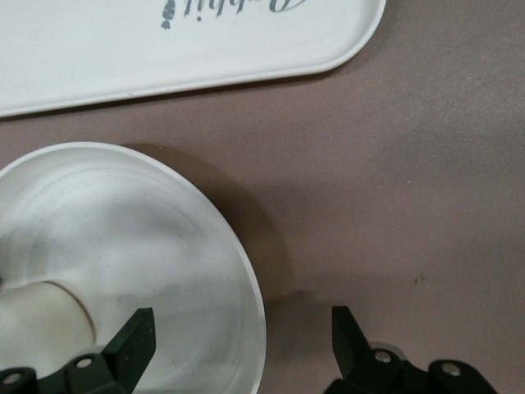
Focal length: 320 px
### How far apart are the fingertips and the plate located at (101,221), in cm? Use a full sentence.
The gap from the gripper tips to the plate located at (101,221) is around 10.4 cm.

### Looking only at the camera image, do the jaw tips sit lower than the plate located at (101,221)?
Yes.

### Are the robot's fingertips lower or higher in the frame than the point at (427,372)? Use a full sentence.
The robot's fingertips are higher in the frame.

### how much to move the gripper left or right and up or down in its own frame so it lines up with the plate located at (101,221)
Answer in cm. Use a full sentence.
The in-plane displacement from the gripper axis to the plate located at (101,221) amounts to 8.8 cm left and 4.2 cm up.

